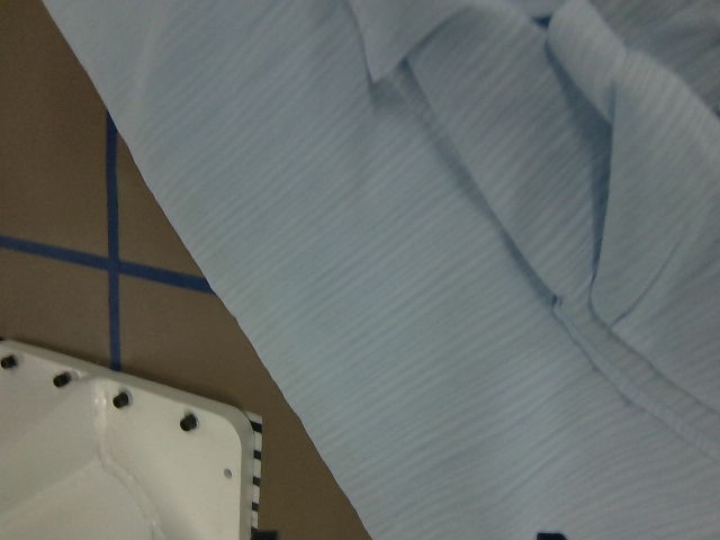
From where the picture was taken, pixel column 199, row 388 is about 36.7 centimeters away.
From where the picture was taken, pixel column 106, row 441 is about 41.2 centimeters away.
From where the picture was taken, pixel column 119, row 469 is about 41.2 centimeters away.
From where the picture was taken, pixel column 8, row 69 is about 37.8 centimeters away.
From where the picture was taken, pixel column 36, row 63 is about 36.7 centimeters away.
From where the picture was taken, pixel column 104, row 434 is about 41.1 centimeters away.
